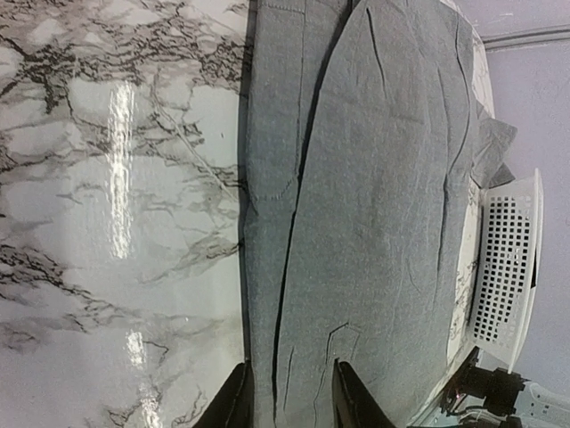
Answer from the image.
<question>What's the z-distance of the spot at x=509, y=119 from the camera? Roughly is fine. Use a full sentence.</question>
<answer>The distance from the camera to the spot at x=509, y=119 is 57 cm.</answer>
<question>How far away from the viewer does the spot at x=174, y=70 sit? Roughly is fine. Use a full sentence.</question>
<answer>The spot at x=174, y=70 sits 12 cm from the camera.</answer>
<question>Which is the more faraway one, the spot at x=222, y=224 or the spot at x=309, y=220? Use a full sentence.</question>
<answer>Of the spot at x=222, y=224 and the spot at x=309, y=220, the camera is farther from the spot at x=309, y=220.</answer>
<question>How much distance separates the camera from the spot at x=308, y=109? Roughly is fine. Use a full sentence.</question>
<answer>From the viewpoint of this photo, the spot at x=308, y=109 is 17 cm away.</answer>
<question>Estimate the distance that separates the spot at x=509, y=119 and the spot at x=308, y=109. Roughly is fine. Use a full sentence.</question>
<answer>The straight-line distance between the spot at x=509, y=119 and the spot at x=308, y=109 is 69 cm.</answer>
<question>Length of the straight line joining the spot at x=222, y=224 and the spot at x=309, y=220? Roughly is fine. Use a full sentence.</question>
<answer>From the spot at x=222, y=224 to the spot at x=309, y=220 it is 5 cm.</answer>
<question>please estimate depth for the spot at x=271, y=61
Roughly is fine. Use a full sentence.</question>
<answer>The range from the camera to the spot at x=271, y=61 is 15 cm.</answer>
